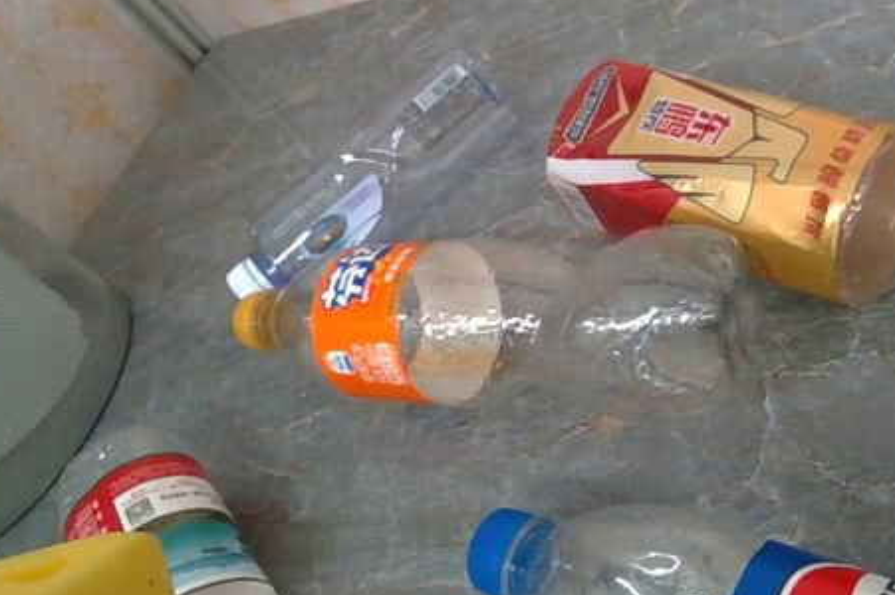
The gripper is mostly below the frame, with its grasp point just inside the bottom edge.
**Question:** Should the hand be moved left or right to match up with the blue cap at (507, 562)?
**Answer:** Left.

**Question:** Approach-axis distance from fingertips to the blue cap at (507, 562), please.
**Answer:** Roughly 11 cm.

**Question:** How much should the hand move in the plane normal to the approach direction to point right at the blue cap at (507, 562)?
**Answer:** 1 cm to the left; 12 cm down.

